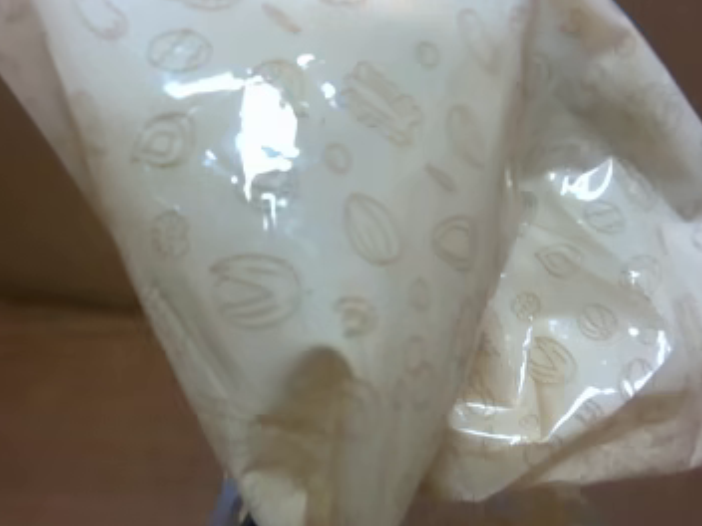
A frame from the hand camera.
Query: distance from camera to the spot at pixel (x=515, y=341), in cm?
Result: Close to 10.9 centimeters.
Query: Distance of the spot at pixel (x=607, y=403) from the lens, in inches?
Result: Around 4.1 inches.
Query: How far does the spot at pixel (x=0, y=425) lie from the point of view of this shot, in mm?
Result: Around 394 millimeters.
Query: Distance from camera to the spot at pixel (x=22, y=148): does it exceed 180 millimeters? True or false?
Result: true
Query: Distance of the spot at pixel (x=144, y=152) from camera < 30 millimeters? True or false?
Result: false
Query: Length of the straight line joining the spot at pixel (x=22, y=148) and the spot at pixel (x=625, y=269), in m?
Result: Somewhere around 0.343 meters.
